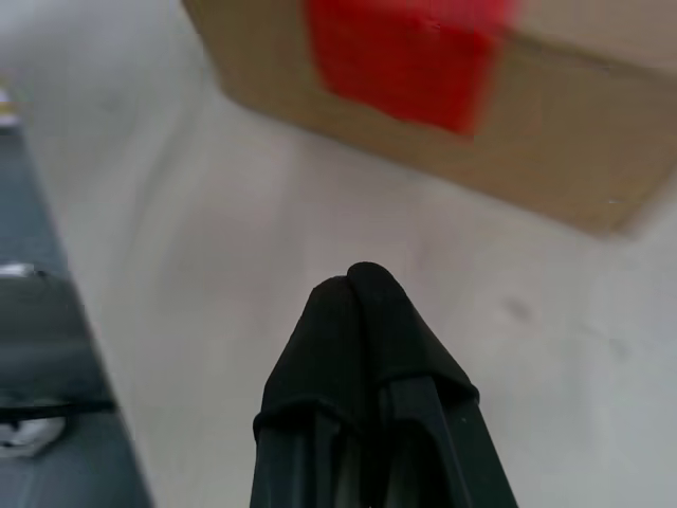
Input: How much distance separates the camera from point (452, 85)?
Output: 106 millimeters
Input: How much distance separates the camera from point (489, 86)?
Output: 103 millimeters
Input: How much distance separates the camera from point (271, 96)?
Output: 157 millimeters
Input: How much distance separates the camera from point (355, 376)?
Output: 62 millimeters
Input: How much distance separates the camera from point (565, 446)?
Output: 108 millimeters
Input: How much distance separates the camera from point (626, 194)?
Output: 112 millimeters
